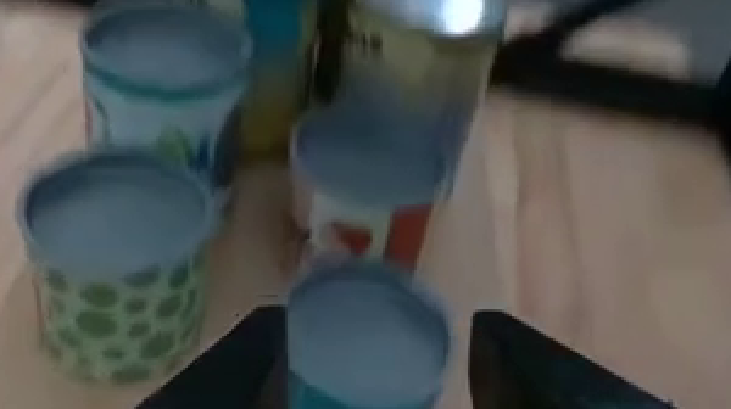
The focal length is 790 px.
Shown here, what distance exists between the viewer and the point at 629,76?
0.787m

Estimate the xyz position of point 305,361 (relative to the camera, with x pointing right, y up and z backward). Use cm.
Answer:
(-2.0, -5.2, -26.1)

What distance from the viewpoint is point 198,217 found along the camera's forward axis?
27.2 centimetres

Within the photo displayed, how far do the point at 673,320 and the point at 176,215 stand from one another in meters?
0.410

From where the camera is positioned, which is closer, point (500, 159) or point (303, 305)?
point (303, 305)

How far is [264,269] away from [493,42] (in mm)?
132

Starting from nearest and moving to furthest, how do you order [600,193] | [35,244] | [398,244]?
1. [35,244]
2. [398,244]
3. [600,193]

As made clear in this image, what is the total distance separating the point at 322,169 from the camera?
302 millimetres

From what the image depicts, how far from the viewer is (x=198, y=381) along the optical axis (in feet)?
0.263

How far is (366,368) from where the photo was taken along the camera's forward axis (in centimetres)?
26.5

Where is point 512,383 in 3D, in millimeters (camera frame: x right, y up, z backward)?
(17, -20, -90)

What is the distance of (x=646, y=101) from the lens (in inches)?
29.90

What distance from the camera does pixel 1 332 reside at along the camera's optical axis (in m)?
0.282

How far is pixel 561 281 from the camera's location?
571 mm

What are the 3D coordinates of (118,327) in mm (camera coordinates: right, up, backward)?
(-82, -41, -255)

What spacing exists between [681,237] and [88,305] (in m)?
0.508

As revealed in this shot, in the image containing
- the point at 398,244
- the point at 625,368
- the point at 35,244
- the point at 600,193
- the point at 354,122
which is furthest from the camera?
the point at 600,193

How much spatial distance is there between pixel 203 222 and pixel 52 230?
1.94 inches

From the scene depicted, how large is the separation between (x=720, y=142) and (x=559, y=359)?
2.392 feet

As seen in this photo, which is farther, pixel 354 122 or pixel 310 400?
pixel 354 122

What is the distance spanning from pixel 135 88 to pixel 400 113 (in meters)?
0.112

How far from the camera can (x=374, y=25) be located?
31.8 centimetres

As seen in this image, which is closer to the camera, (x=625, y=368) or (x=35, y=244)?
(x=35, y=244)
